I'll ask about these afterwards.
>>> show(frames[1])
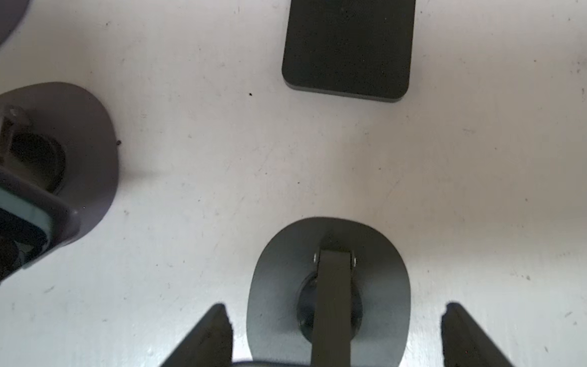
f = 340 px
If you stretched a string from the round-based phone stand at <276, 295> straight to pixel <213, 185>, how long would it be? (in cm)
6.3 cm.
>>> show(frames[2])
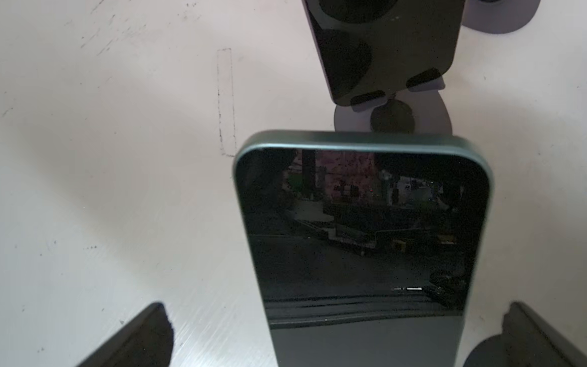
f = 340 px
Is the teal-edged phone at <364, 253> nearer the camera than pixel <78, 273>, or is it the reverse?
The teal-edged phone at <364, 253>.
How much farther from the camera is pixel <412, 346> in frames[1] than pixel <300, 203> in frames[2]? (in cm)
7.9 cm.
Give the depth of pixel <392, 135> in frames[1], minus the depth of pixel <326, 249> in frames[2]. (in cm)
7.1 cm.
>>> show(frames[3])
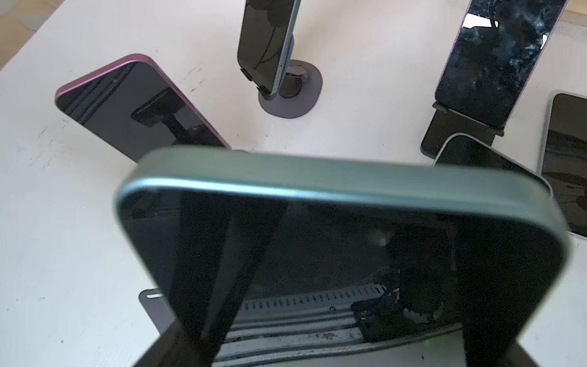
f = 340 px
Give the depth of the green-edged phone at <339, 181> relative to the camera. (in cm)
4.7 cm.
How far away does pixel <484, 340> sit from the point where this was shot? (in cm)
6.6 cm.
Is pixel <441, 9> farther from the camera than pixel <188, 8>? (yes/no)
No.
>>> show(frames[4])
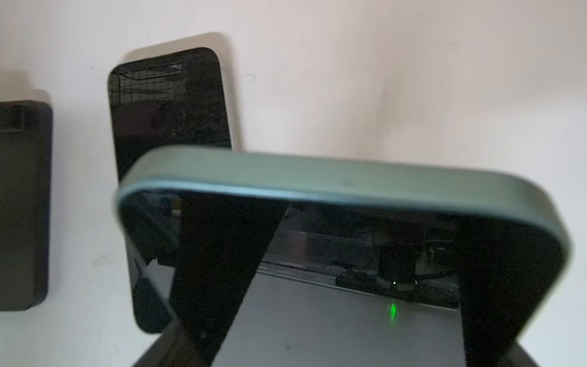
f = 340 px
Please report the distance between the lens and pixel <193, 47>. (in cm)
20.8 cm.
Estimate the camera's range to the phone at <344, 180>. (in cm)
4.6 cm.
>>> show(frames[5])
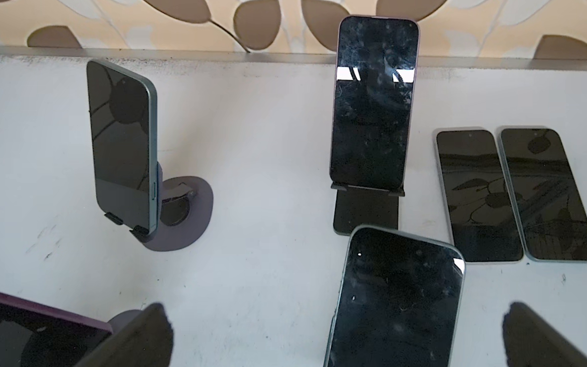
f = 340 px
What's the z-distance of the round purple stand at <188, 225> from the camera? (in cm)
40.8 cm.
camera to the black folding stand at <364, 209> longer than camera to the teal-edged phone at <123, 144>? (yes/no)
Yes.
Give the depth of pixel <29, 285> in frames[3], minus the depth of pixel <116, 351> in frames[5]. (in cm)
36.1 cm.
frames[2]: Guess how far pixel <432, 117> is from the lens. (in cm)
23.2 cm.
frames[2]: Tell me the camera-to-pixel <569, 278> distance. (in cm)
19.7 cm.
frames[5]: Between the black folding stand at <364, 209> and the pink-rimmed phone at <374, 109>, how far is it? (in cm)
12.3 cm.
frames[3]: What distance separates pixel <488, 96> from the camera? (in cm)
28.5 cm.
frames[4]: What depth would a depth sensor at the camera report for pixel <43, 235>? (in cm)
22.9 cm.
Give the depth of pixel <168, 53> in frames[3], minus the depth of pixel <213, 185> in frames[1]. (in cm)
31.4 cm.
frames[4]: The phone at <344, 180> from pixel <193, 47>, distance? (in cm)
19.2 cm.
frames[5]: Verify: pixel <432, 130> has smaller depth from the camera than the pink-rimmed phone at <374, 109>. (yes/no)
No.
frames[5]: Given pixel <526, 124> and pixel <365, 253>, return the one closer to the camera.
Pixel <365, 253>.
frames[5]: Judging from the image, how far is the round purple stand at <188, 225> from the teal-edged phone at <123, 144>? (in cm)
12.5 cm.
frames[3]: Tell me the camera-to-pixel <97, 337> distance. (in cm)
41.0 cm.
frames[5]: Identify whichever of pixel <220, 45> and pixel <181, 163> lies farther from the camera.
Pixel <220, 45>.
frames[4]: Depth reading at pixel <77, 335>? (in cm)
23.1 cm.
